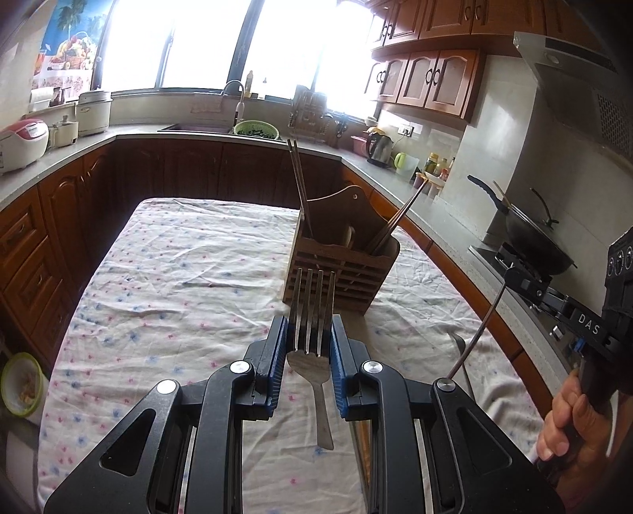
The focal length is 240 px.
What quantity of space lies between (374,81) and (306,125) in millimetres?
698

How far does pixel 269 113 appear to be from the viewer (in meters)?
1.637

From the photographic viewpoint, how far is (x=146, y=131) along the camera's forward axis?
1.109 metres

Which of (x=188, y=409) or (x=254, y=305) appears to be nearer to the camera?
(x=188, y=409)

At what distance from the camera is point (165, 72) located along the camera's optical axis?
1.351 metres

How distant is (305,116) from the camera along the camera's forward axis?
5.134 ft

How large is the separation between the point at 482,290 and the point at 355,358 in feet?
2.058

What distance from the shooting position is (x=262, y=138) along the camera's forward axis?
1.326 m

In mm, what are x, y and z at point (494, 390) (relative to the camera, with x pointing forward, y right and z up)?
(291, 341, -236)

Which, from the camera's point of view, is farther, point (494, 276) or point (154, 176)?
point (154, 176)

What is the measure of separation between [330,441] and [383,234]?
29.9 centimetres

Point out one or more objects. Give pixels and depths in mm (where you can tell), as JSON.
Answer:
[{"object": "wooden utensil holder", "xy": [344, 273], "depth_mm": 354}, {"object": "steel fork", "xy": [311, 305]}, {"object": "wok", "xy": [534, 241]}, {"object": "flowered tablecloth", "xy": [178, 297], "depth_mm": 327}]

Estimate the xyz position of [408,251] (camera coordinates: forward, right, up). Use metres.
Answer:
(0.649, 0.295, 0.023)

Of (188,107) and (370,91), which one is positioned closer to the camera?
(188,107)

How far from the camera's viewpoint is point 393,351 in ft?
1.135

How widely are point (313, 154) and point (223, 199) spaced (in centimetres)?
62.3

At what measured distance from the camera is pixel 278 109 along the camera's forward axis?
5.354ft

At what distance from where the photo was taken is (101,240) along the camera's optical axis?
3.611 ft
